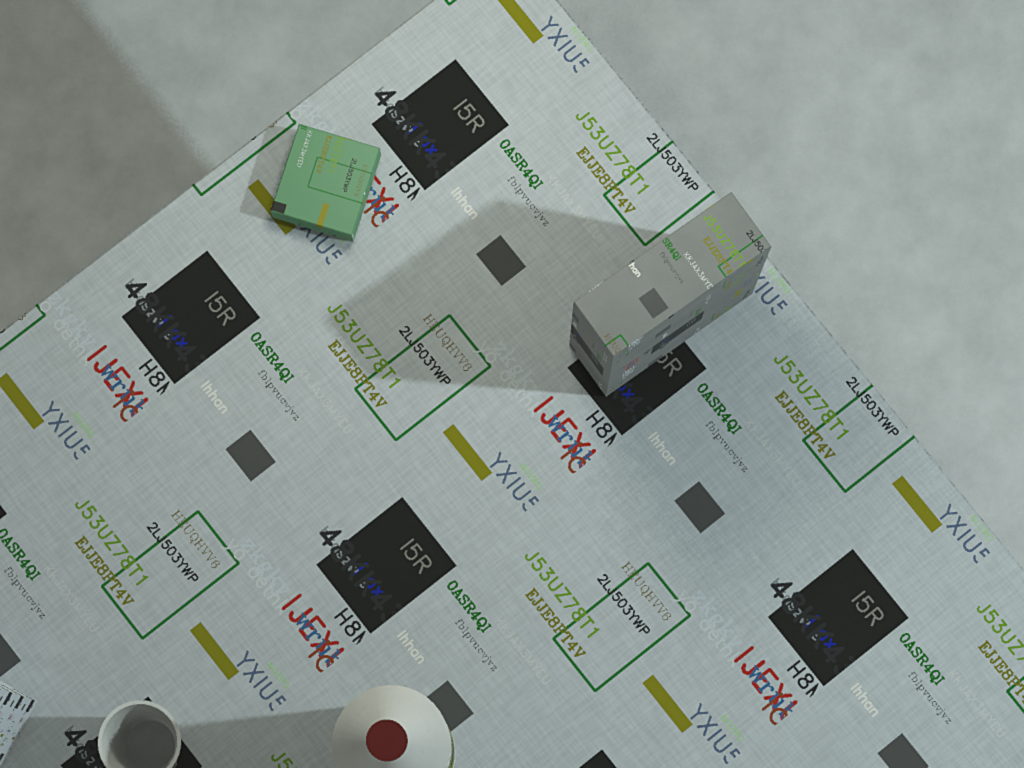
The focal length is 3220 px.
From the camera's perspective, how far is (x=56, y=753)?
2634 mm

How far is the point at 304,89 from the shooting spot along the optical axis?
11.035ft

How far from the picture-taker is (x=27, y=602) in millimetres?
2652

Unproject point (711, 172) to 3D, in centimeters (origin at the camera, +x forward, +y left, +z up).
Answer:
(335.0, -20.8, 22.0)

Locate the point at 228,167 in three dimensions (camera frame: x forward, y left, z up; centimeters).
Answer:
(270.6, 23.8, 18.2)

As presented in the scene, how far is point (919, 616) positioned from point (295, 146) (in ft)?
2.122

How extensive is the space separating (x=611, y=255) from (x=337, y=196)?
9.22 inches

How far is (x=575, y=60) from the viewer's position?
2.719m

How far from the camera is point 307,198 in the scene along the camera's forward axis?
2.673 meters

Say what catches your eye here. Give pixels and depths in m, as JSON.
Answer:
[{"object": "box", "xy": [668, 294], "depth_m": 2.476}, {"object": "cup", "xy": [139, 737], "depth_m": 2.632}]

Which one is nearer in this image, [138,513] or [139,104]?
[138,513]

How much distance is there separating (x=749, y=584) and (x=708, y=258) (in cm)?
31.7

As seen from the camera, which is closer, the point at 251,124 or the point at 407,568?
the point at 407,568

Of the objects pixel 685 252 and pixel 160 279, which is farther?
pixel 160 279

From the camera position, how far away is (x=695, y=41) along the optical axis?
11.058ft

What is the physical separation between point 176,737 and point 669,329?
51.0cm

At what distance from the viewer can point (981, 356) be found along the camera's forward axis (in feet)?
10.894

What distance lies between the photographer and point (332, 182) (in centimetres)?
267.5
